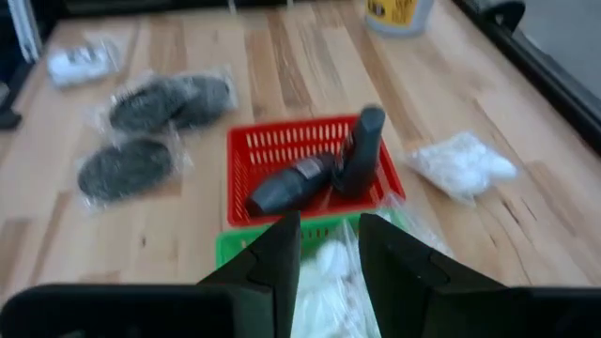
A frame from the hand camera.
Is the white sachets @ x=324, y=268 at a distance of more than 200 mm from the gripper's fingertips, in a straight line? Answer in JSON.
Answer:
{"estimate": false}
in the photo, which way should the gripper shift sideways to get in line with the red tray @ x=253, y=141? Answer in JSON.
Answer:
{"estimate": "left"}
